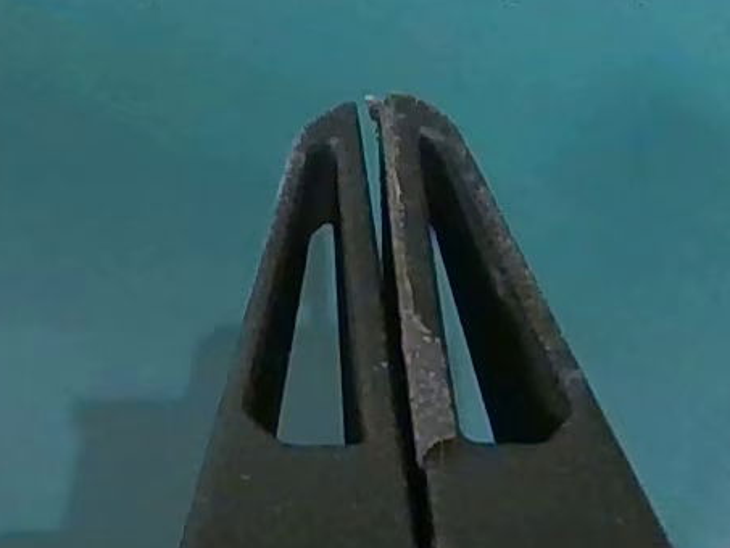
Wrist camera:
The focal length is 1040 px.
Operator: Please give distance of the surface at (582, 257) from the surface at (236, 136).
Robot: 7.3 centimeters
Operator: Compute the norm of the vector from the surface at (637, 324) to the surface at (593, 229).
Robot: 2.0 centimeters
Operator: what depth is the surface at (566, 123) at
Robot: 21.1 centimeters
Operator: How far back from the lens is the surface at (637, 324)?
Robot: 18.9 centimeters
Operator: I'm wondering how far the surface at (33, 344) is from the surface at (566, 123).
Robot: 11.3 centimeters
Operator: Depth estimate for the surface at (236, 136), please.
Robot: 21.2 centimeters
